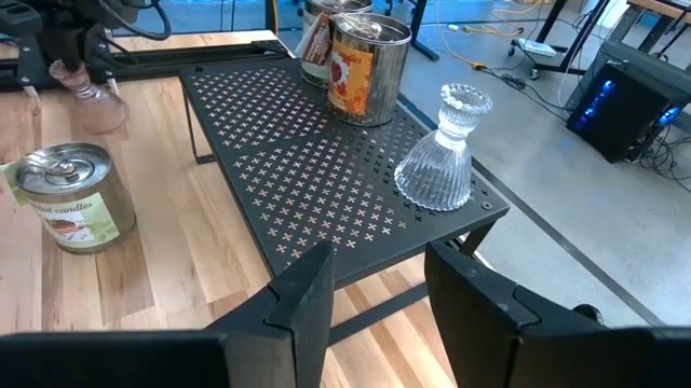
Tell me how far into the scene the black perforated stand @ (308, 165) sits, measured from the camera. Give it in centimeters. 30.9 centimeters
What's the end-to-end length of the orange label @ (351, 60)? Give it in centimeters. 6.1 centimeters
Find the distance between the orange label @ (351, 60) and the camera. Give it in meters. 0.323 meters
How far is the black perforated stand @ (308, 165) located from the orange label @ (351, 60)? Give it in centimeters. 10.6 centimeters
